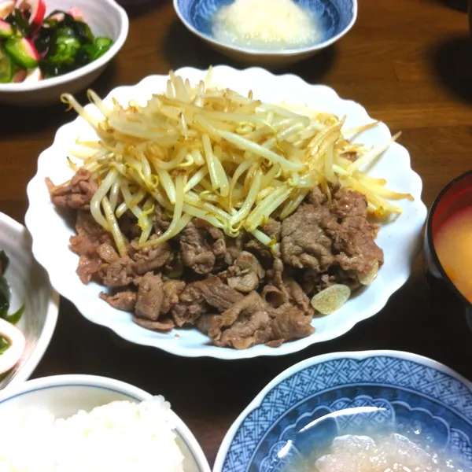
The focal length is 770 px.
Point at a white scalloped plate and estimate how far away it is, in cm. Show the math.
Location: (192, 340)
Endpoints: (31, 230), (422, 204)
Span in pixels = sqrt((422 - 31)^2 + (230 - 204)^2) = 392 px
True span: about 23.5 cm
Depth = focal length * true span / span in pixels = 770 * 23.5 / 392 = 46.2 cm
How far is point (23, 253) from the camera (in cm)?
45.3
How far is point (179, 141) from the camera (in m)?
0.457
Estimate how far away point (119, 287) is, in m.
0.448
